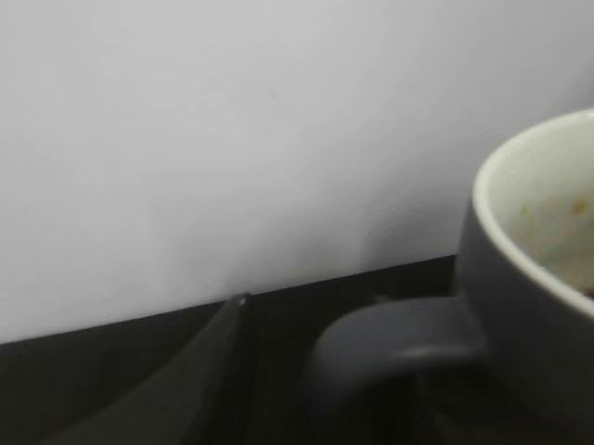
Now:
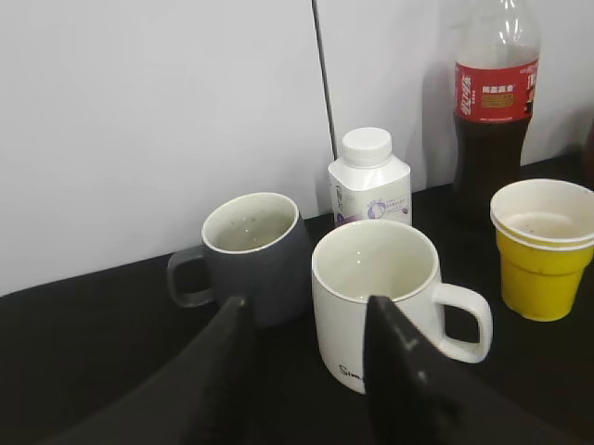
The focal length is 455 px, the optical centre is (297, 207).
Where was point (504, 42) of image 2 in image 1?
out of view
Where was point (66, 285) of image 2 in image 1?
[11, 362]
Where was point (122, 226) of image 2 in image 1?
[156, 226]
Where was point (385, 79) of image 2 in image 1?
out of view
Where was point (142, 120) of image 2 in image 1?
out of view
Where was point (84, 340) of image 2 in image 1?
out of view
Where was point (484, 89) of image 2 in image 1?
out of view
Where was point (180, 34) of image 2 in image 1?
out of view
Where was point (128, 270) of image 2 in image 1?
[160, 335]
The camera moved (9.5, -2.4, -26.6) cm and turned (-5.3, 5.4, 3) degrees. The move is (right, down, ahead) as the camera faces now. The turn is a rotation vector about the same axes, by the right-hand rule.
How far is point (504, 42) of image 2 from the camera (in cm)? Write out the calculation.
Same point in image 1: out of view, so can't triangulate
Estimated depth ≈ 33.3 cm
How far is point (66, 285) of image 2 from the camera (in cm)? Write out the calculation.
Same point in image 1: (11, 362)
Lens distortion: small
Corrected for the turn = (11, 362) rotated by (5.3, -5.4, -3) degrees = (-35, 341)
Shift in x = -35 - 66 = -101 px
Pixels from centre = -35 - 297 = -332 px
Depth = (focal length * move right - pixels from centre * move ahead) / shift = (455 * 9.5 - (-332) * (-26.6)) / (-101) = (4322.5 - 8831.2) / (-101) = -4508.7 / (-101) = 44.6 cm
